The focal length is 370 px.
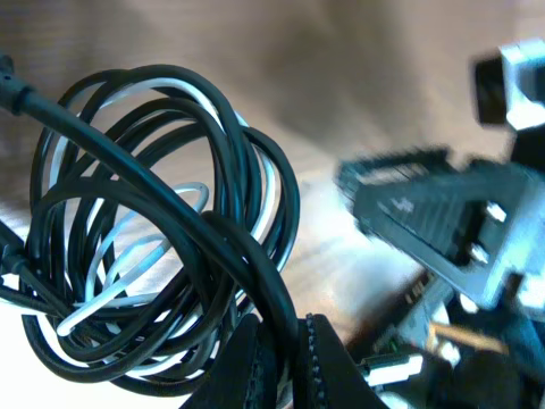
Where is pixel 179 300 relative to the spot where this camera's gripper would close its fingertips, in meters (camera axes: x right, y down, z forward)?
(-0.032, -0.003, 0.024)

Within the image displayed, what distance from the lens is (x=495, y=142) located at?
685mm

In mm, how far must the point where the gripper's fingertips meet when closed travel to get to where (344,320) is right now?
328

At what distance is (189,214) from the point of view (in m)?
0.10

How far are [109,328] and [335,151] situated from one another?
0.26 metres

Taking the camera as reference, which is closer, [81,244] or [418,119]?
[81,244]

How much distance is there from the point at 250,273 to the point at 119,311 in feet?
0.20

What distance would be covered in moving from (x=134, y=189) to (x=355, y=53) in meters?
0.31

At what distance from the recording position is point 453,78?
1.681 ft

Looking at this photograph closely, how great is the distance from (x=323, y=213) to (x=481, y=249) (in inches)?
7.46

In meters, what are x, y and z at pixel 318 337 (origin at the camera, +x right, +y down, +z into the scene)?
(0.010, 0.028, 0.077)

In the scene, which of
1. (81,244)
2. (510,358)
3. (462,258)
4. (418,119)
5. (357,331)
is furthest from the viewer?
(418,119)

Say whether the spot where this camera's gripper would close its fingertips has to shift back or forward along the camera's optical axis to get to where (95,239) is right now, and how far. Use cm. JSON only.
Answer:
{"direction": "forward", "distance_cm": 4.5}

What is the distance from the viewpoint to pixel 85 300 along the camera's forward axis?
0.462ft

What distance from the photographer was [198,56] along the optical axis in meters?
0.23

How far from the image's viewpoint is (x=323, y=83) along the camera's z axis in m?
0.32

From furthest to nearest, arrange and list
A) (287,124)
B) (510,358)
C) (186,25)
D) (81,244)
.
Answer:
(510,358), (287,124), (186,25), (81,244)

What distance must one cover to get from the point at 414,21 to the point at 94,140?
43.0 cm

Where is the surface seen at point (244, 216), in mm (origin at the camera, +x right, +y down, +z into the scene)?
(-9, 4, 121)

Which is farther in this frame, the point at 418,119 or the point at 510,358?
the point at 418,119

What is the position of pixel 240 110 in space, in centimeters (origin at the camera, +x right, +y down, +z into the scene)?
(-2.3, -6.6, 26.3)

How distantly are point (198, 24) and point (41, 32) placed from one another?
8.9 centimetres

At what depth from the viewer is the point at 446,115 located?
51.4 centimetres

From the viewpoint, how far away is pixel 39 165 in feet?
0.50

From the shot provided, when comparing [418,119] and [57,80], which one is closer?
[57,80]

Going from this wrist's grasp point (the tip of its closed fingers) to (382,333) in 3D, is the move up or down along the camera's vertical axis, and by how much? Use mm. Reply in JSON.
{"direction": "down", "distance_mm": 120}

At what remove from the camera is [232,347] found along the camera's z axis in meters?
0.07
